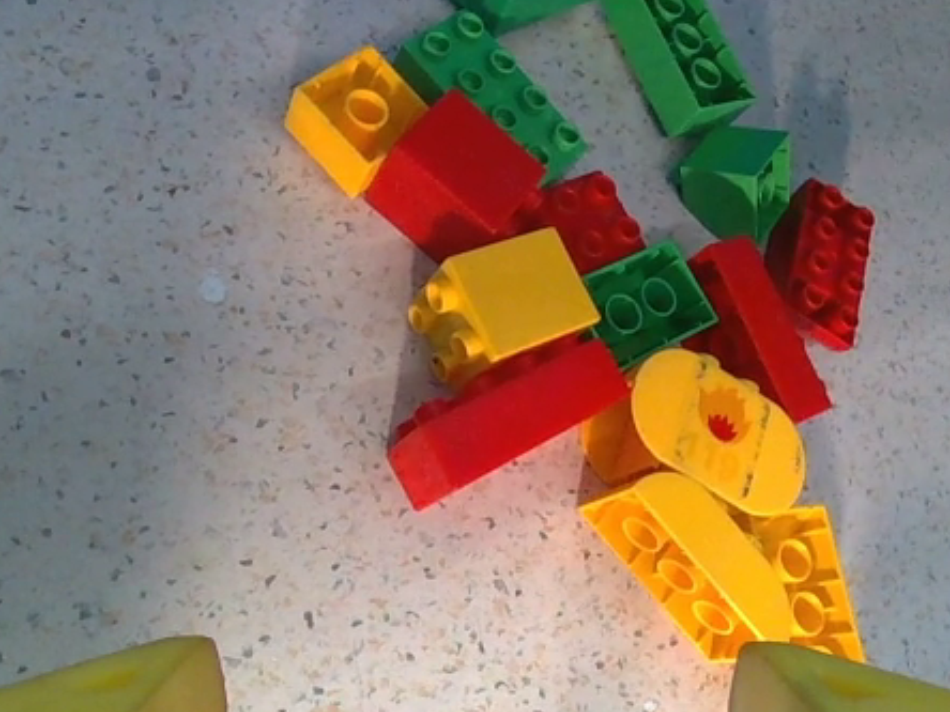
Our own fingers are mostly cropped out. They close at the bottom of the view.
### Report the horizontal and vertical correction that brings the gripper in line with the yellow lego at (347,114). Give it in cm.
Correction is 3.9 cm left and 3.2 cm up.

### what in-plane offset gets the end effector aligned with the green brick at (690,75) in the wrist cam view
Give it in cm.
That's 7.8 cm right and 3.3 cm up.

### how much to nudge the hand left or right for the yellow brick at (499,300)
Give it in cm.
That's 0.6 cm right.

### How much farther forward along the tool axis is the yellow brick at (499,300) than the fingertips in cm?
14.8 cm more.

### From the fingertips, how far forward (along the gripper axis) is the green brick at (690,75) in cm?
Something like 26.1 cm.

